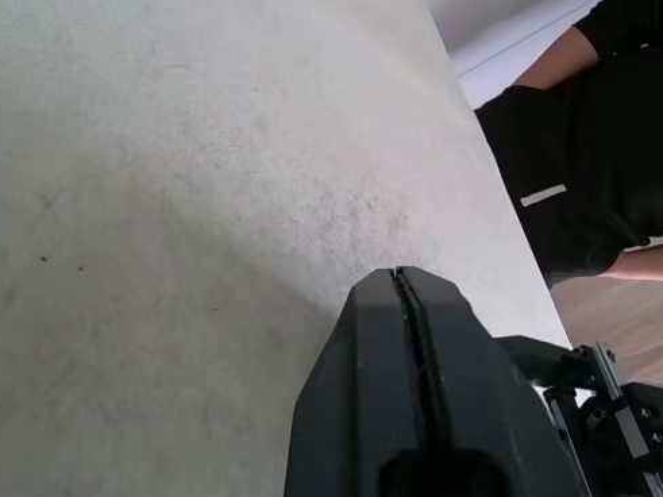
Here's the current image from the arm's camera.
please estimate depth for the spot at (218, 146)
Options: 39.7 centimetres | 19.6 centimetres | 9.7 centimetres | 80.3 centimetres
19.6 centimetres
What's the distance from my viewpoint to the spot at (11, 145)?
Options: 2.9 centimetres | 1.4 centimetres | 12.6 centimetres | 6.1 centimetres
12.6 centimetres
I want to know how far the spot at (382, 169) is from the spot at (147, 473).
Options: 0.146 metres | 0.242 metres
0.242 metres
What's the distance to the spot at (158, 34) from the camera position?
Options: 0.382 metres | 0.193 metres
0.193 metres
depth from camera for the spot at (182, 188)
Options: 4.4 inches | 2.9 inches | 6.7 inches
6.7 inches
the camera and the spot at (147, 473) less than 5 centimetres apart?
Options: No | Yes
No
